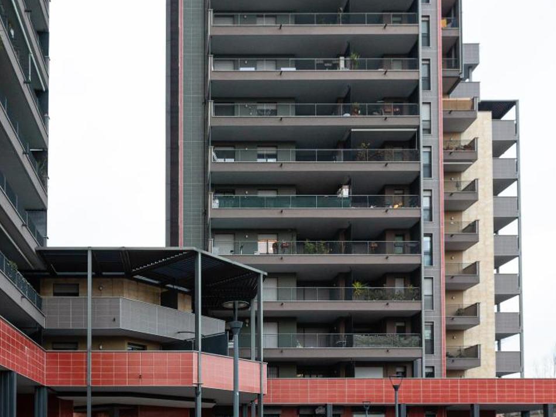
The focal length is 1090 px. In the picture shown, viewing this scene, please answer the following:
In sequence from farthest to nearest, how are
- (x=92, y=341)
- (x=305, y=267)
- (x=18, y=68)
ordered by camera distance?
(x=305, y=267), (x=92, y=341), (x=18, y=68)

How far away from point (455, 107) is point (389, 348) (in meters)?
18.9

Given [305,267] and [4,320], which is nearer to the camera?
[4,320]

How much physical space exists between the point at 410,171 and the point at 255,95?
10.6m

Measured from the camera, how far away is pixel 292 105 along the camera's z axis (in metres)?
68.0

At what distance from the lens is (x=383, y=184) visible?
223 ft

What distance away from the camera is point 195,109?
71330 mm

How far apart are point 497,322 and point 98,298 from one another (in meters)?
32.4

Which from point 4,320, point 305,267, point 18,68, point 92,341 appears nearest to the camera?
point 4,320

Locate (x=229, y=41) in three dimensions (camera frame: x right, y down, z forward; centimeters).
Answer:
(-300, -1028, 6768)

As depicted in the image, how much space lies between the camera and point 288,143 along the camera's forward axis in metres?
69.0

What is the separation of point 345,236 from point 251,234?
229 inches

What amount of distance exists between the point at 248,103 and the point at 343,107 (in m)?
5.92

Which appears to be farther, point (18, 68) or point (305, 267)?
point (305, 267)

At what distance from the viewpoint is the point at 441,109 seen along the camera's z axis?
69998mm

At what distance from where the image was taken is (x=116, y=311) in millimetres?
51291

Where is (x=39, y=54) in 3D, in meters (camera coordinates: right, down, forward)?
(-12.21, -7.91, 55.22)

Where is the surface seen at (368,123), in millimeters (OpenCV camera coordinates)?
(5401, -5137, 67067)

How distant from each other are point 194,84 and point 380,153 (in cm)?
1360

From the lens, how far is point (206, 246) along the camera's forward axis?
219 feet

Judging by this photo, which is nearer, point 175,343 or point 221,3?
point 175,343

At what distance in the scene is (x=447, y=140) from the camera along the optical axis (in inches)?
2959

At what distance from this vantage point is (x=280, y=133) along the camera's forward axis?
67614 mm
